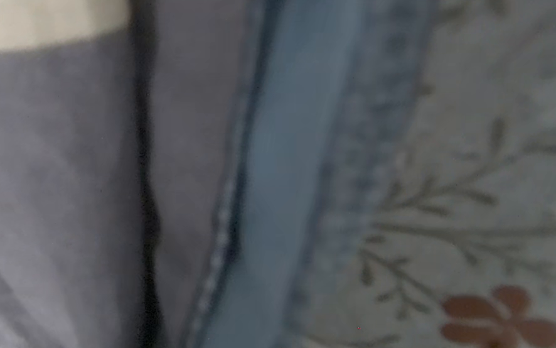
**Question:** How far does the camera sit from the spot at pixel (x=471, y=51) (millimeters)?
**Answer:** 57

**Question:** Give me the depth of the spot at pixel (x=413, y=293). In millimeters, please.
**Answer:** 74

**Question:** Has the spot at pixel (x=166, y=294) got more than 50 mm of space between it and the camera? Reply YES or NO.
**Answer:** YES

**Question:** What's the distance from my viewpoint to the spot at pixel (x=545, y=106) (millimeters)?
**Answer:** 60

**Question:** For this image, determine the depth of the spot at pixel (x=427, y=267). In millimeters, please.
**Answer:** 72

